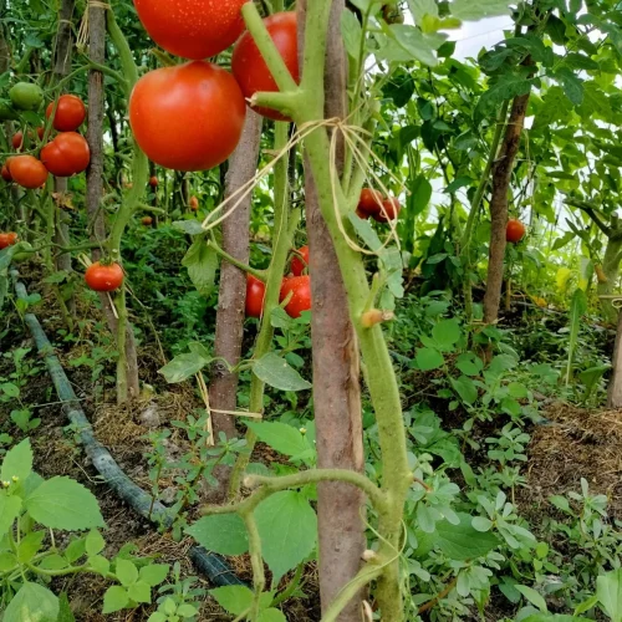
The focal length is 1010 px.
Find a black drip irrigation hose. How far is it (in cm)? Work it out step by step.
Location: (108, 462)
Endpoints: (11, 273), (218, 586)
Apparent size = √((218 - 11)² + (586 - 273)²) = 375 px
Real size ≈ 46.1 cm
Distance = focal length × real size / apparent size = 1010 × 46.1 / 375 = 124.2 cm
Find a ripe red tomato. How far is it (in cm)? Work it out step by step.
Location: (187, 116)
Endpoints: (129, 116), (245, 115)
Apparent size = √((245 - 129)² + (116 - 115)²) = 116 px
Real size ≈ 8.8 cm
Distance = focal length × real size / apparent size = 1010 × 8.8 / 116 = 76.6 cm
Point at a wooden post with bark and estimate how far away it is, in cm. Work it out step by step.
Location: (234, 278)
Endpoints: (217, 437), (249, 111)
Apparent size = √((249 - 217)² + (437 - 111)²) = 328 px
Real size ≈ 36.3 cm
Distance = focal length × real size / apparent size = 1010 × 36.3 / 328 = 111.8 cm
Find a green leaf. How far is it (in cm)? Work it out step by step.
Location: (286, 530)
Endpoints: (278, 580), (287, 490)
Apparent size = √((287 - 278)² + (580 - 490)²) = 90 px
Real size ≈ 7.2 cm
Distance = focal length × real size / apparent size = 1010 × 7.2 / 90 = 80.8 cm
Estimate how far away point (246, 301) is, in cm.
116.1
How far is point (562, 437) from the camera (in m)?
1.288
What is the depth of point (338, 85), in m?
0.727
